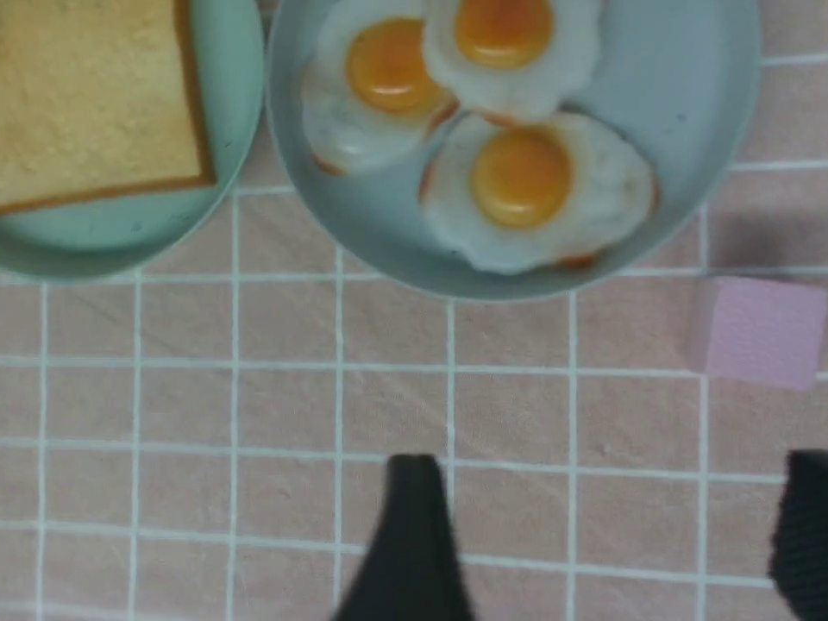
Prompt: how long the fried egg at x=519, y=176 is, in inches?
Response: roughly 3.5 in

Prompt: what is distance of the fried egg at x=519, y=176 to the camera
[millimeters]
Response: roughly 310 mm

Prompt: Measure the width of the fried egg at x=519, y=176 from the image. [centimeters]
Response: roughly 5.6 cm

